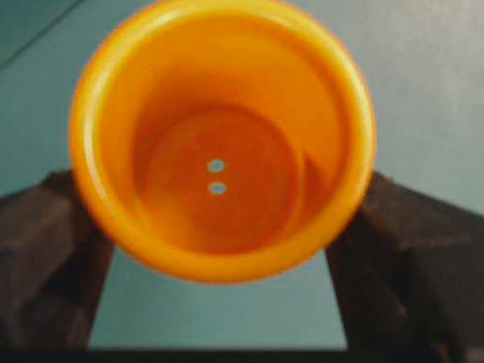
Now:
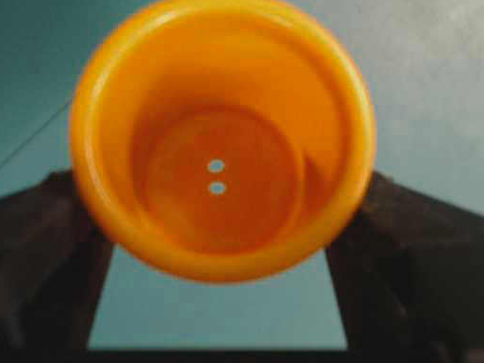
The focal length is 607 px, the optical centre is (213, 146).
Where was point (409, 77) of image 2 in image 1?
[469, 23]
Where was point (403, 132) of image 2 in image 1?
[461, 91]
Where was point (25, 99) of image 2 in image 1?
out of view
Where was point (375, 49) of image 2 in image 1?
out of view
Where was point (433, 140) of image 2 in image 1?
out of view
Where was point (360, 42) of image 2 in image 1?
out of view
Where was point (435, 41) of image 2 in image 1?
out of view
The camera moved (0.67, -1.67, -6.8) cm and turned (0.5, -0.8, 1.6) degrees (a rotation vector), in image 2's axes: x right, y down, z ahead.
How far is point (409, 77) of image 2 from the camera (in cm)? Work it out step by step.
Match in image 1: (469, 23)
Lens distortion: small
Corrected for the turn = (469, 23) rotated by (-0.5, 0.8, -1.6) degrees = (475, 21)
Parallax in x = 475 − 409 = 66 px
Pixels from centre = 475 − 213 = 262 px
Depth = (focal length × move right − pixels from centre × move ahead) ÷ parallax = (607 × 0.67 − 262 × (-6.8)) ÷ 66 = (406.69 − (-1781.6)) ÷ 66 = 2188.29 ÷ 66 = 33.2 cm
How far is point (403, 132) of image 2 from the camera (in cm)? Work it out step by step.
Match in image 1: (461, 91)
Lens distortion: small
Corrected for the turn = (461, 91) rotated by (-0.5, 0.8, -1.6) degrees = (469, 89)
Parallax in x = 469 − 403 = 66 px
Pixels from centre = 469 − 213 = 256 px
Depth = (focal length × move right − pixels from centre × move ahead) ÷ parallax = (607 × 0.67 − 256 × (-6.8)) ÷ 66 = (406.69 − (-1740.8)) ÷ 66 = 2147.49 ÷ 66 = 32.5 cm
